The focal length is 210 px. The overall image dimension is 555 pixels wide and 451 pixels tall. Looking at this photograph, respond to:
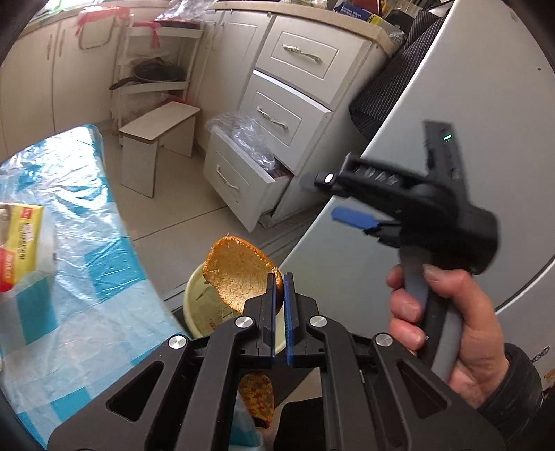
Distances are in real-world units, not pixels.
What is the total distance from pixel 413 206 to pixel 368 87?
0.501 meters

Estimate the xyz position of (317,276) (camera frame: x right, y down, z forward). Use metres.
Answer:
(0.098, 0.119, 0.486)

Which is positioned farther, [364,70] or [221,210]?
[221,210]

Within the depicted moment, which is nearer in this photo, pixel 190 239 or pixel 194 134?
pixel 190 239

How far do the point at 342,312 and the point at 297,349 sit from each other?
0.466m

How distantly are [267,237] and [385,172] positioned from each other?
73.5 cm

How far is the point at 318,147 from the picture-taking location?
56.1 cm

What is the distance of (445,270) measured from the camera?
106mm

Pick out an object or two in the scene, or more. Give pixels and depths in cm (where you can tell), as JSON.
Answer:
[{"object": "grey fridge", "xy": [486, 104]}, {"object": "red-and-yellow packet", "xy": [21, 239]}, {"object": "small white stool", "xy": [160, 139], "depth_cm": 60.1}]

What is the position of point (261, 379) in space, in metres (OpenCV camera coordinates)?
(-0.038, 0.394, 0.445)

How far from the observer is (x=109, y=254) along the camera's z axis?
0.161m

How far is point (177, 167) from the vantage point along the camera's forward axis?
893mm

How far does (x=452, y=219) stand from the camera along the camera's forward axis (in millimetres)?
95

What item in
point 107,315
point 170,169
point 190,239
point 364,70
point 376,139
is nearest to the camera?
point 107,315

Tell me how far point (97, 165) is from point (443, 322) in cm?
41.8

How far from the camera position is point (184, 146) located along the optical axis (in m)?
0.932

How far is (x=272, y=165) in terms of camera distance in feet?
2.019

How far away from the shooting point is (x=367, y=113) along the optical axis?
44.2 cm
